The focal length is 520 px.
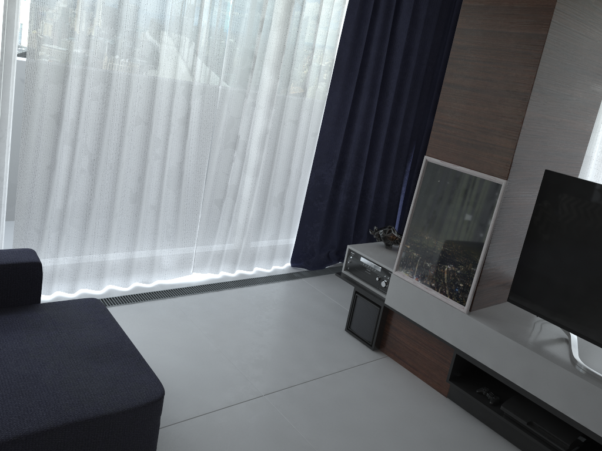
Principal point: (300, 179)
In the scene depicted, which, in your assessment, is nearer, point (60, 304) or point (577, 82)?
point (60, 304)

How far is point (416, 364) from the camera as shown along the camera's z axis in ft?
9.55

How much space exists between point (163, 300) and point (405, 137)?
249 centimetres

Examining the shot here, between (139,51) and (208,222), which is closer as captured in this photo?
(139,51)

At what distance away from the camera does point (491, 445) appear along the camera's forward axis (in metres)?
2.44

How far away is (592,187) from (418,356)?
4.21ft

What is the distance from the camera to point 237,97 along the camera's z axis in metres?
3.41

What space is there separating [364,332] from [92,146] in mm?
1925

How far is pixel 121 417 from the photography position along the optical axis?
1801 mm

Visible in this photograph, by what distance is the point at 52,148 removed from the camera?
9.01ft

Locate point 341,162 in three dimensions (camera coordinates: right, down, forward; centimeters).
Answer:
(33, -14, 419)

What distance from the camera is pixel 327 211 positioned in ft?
14.1

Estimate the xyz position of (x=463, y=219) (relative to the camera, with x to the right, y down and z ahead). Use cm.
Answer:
(84, 21, 267)

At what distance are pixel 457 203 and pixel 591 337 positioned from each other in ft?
2.79

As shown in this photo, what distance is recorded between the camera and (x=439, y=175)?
2795 mm

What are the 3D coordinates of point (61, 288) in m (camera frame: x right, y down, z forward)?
(-1.41, 0.64, 3.06)

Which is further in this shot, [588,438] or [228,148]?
[228,148]

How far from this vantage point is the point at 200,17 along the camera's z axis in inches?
120

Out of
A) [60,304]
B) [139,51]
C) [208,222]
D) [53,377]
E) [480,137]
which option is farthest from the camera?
[208,222]

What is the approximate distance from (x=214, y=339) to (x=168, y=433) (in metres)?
0.78

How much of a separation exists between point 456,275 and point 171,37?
82.1 inches

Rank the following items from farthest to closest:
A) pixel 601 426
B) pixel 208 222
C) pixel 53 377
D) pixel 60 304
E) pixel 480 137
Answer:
pixel 208 222
pixel 480 137
pixel 60 304
pixel 601 426
pixel 53 377

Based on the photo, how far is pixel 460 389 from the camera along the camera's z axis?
2631 mm
